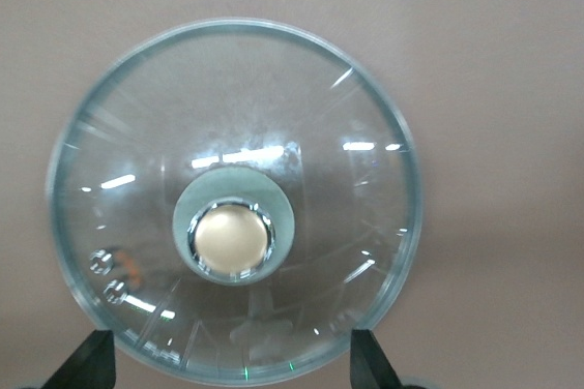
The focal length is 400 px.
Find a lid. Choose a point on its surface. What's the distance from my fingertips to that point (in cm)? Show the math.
Where the fingertips would meet: at (233, 339), depth ≈ 16.4 cm
Lid: at (235, 121), depth ≈ 25.3 cm
Ahead = object depth − fingertip depth = 25.3 − 16.4 = 8.9 cm
Right of the fingertips ≈ -0.4 cm
Down from the fingertips ≈ -10.4 cm
Distance = √(ahead² + right² + down²) = √(8.9² + (-0.4)² + (-10.4)²) = 13.7 cm
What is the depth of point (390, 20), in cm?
24.6
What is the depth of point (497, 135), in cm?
25.8
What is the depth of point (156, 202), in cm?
25.9
